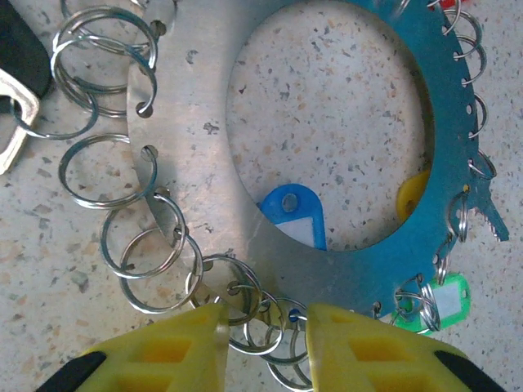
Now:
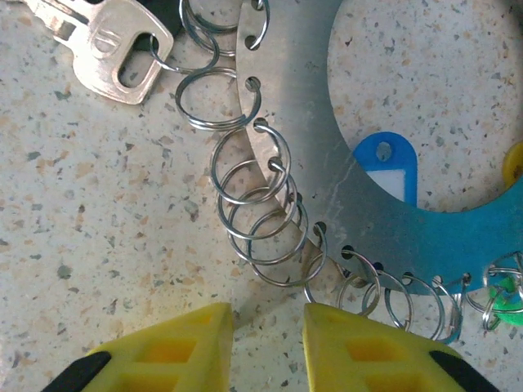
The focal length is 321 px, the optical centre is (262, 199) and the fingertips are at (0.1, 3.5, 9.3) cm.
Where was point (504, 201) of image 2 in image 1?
[404, 230]
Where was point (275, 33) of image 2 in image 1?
[169, 97]
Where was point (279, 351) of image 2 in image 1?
out of view
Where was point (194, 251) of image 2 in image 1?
[87, 324]
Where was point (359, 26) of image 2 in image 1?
[252, 73]
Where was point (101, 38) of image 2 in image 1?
out of view
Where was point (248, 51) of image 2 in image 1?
[141, 119]
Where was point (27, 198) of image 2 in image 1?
out of view
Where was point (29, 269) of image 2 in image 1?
out of view
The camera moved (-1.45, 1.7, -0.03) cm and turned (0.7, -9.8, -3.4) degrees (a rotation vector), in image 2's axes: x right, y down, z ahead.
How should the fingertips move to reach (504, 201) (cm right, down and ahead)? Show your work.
Same point in image 1: (404, 230)
Lens distortion: small
With the camera's turn undone = (404, 230) rotated by (-0.7, 9.8, 3.4) degrees = (473, 248)
Shift in y = 248 − 201 = 47 px
Pixels from centre = 248 − 199 = 49 px
Depth = (focal length × move down − pixels from centre × move ahead) ÷ shift = (321 × 1.7 − 49 × (-0.03)) ÷ 47 = (545.7 − (-1.47)) ÷ 47 = 547.17 ÷ 47 = 11.6 cm
Right of the camera ≈ 8.9 cm
Down from the camera ≈ 0.1 cm
Offset = (right, down, depth) − fingertips = (8.9, 0.1, 11.6) − (0.1, 3.5, 9.3) = (8.8, -3.4, 2.3) cm
Between the fingers? no
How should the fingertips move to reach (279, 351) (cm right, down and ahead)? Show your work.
Same point in image 1: out of view, so can't triangulate
Depth ≈ 10.0 cm
Right of the camera = (x − centre x) × depth ÷ focal length = (279 − 262) × 10.0 ÷ 321 = 0.5 cm
Down from the camera = (y − centre y) × depth ÷ focal length = (351 − 199) × 10.0 ÷ 321 = 4.7 cm
Offset = (right, down, depth) − fingertips = (0.5, 4.7, 10.0) − (0.1, 3.5, 9.3) = (0.4, 1.2, 0.7) cm
Between the fingers? maybe
